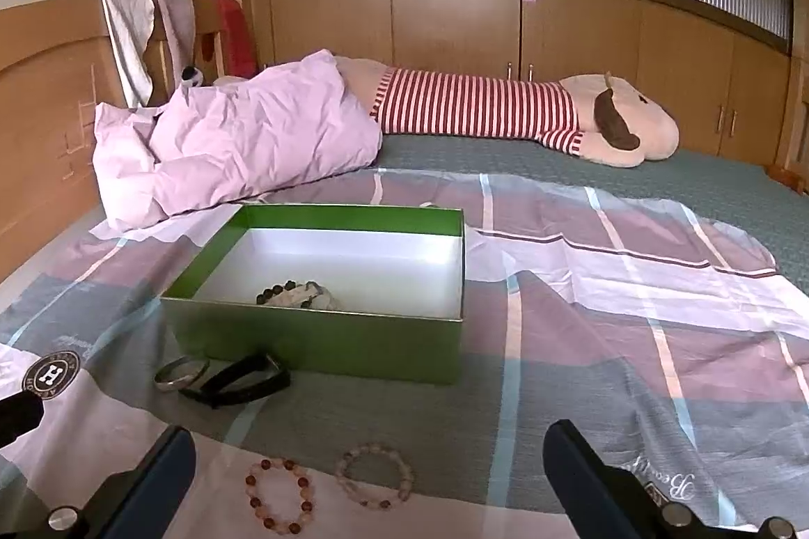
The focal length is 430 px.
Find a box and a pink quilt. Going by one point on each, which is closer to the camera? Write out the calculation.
Box: pixel (392, 265), depth ≈ 51.9 cm
Pink quilt: pixel (283, 127), depth ≈ 71.7 cm
Compare the depths: 51.9 < 71.7
Answer: box
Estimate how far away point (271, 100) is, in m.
0.743
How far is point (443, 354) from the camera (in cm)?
34.3
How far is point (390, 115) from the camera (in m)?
1.003
